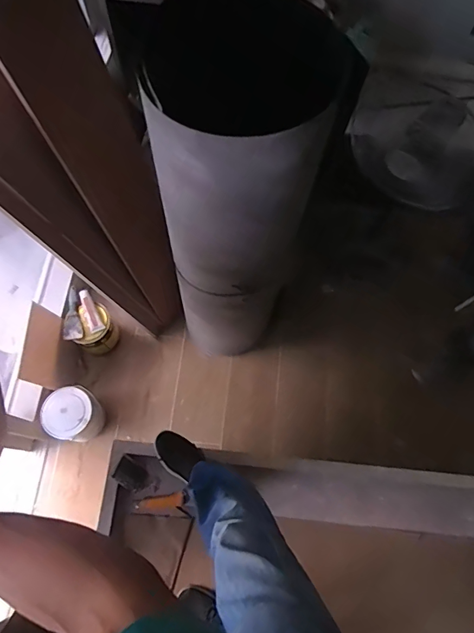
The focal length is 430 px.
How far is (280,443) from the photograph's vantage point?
70.89 inches

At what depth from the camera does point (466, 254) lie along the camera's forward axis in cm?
170.7

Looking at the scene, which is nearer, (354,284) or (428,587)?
(428,587)

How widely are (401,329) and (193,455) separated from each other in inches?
41.57

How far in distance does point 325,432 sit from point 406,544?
668 millimetres

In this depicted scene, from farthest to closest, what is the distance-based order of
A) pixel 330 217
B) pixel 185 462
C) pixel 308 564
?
1. pixel 330 217
2. pixel 185 462
3. pixel 308 564

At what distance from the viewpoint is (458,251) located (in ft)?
5.63

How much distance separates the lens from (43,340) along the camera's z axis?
161.2 centimetres

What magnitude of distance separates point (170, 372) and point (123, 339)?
0.798 ft

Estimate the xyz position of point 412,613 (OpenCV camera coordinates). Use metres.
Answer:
(0.458, 0.773, 1.122)

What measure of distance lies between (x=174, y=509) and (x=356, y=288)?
1108mm

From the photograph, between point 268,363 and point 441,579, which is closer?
point 441,579

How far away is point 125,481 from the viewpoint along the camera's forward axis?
1241 millimetres

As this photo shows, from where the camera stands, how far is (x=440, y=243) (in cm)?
172.4

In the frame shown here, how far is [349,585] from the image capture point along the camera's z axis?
3.653 feet

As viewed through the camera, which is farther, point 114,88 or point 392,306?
point 392,306

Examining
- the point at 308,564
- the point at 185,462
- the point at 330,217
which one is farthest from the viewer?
the point at 330,217

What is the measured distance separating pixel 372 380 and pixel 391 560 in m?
0.79

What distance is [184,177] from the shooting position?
781 millimetres

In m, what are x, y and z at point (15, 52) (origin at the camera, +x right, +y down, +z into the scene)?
(-0.458, -0.545, 0.888)

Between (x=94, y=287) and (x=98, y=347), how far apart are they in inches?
13.48

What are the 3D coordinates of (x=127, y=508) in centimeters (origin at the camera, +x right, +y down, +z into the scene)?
(-31.3, 55.0, 123.1)

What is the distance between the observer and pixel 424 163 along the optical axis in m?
1.18
